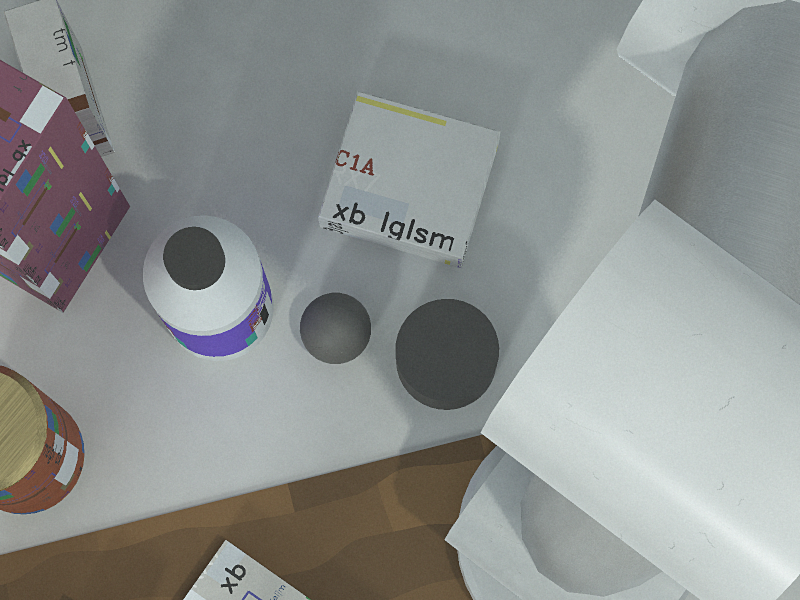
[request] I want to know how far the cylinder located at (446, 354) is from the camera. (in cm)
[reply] around 108 cm
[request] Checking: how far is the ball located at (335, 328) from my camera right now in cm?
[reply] around 108 cm
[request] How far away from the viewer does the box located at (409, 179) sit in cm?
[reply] around 110 cm
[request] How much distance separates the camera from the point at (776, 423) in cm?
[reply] around 61 cm
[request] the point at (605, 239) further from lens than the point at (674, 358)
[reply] yes
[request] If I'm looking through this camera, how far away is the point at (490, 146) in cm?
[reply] around 111 cm
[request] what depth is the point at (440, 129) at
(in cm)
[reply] around 111 cm
